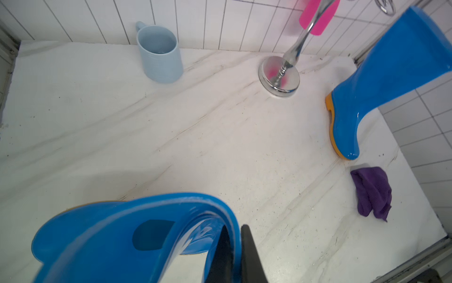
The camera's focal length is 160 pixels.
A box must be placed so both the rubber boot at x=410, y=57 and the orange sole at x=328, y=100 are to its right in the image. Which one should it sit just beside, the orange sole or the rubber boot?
The orange sole
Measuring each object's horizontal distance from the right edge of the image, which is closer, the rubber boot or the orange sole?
The rubber boot
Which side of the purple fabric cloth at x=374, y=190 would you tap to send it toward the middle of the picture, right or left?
Right
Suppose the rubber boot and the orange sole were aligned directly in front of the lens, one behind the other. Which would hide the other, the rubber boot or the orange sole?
The rubber boot
